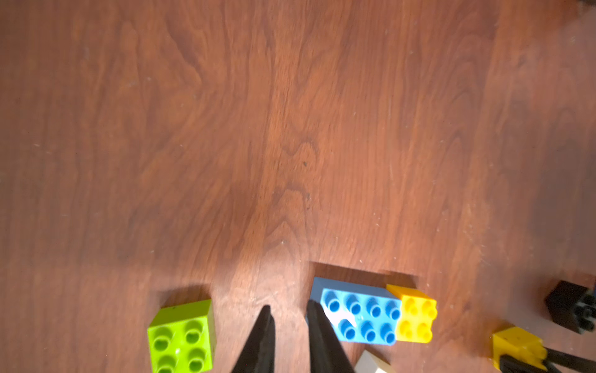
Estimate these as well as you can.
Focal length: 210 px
If this photo were flipped top-to-bottom, would the blue brick at (361,308) appear to the left or right of the lime green brick at (181,332)?
right
From the wrist camera's view, which side of the lime green brick at (181,332) faces away from the gripper: left or right?
left
Scanning the camera image from right to left, does the blue brick at (361,308) show up later than the gripper?
no
